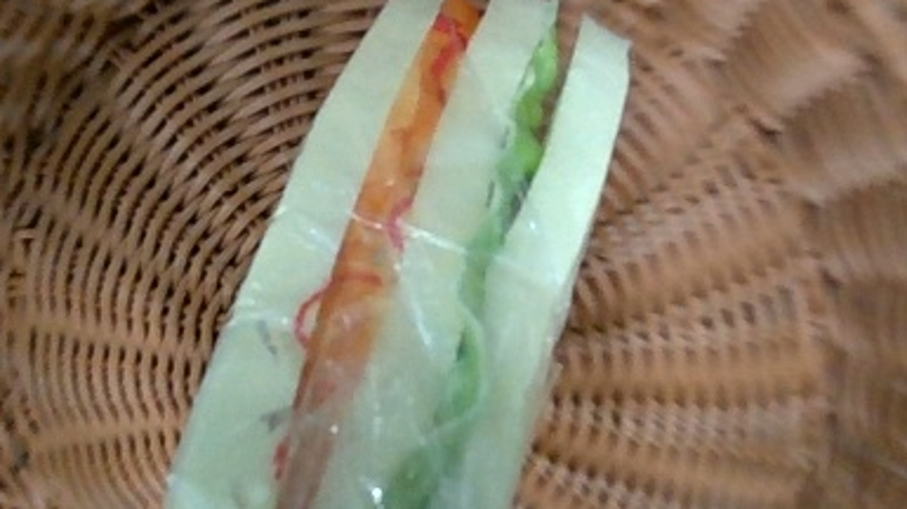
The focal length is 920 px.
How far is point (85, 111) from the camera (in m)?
0.232
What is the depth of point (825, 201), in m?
0.203
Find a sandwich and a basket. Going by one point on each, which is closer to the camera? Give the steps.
Sandwich: at (349, 458), depth ≈ 13.2 cm
Basket: at (62, 69), depth ≈ 22.8 cm
Comparison: 13.2 < 22.8
Closer: sandwich
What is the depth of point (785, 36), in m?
0.186
